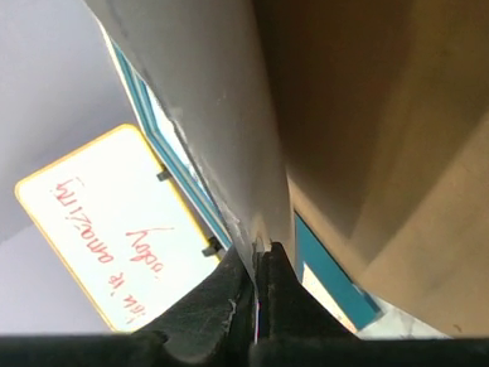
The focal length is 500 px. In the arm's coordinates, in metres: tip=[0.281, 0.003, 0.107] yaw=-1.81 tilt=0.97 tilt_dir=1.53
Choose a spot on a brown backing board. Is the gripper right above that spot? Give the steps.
Brown backing board: at (449, 174)
Going straight down, the gripper lands at: (475, 113)
Gap right in the image ≈ 0.001 m
Gap up in the image ≈ -0.039 m
Image right, in the arm's axes = (cos(yaw), sin(yaw)) = (cos(-1.81), sin(-1.81)) = (-0.237, -0.972)
Image up, in the arm's axes = (-sin(yaw), cos(yaw)) = (0.972, -0.237)
Move = gap right × image right + gap up × image up = 0.001 × (-0.237, -0.972) + (-0.039) × (0.972, -0.237) = (-0.038, 0.008) m
Goal = tip + move = (0.281, 0.003) + (-0.038, 0.008) = (0.243, 0.011) m
Length of the move = √((-0.038)² + 0.008²) = 0.039 m
Lined up (within 0.02 m)? 0.039 ≥ 0.02, so no
